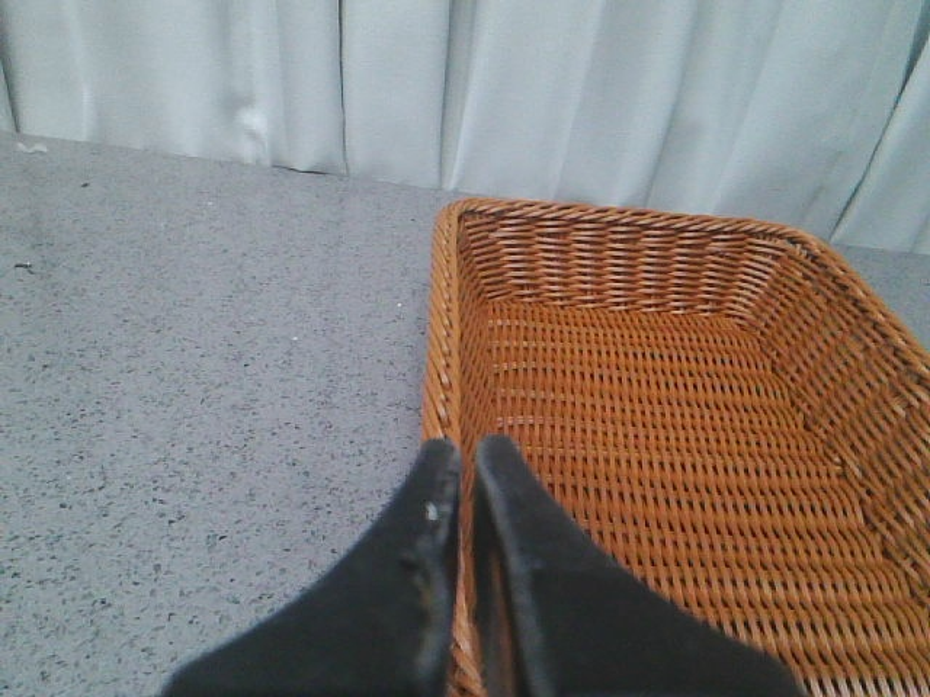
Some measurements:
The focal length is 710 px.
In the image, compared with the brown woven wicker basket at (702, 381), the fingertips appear lower.
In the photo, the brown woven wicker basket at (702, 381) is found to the right of the gripper.
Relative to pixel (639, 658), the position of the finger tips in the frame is higher.
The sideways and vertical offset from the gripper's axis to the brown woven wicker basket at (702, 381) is 14 cm right and 10 cm down.
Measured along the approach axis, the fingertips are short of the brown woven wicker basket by 27 cm.
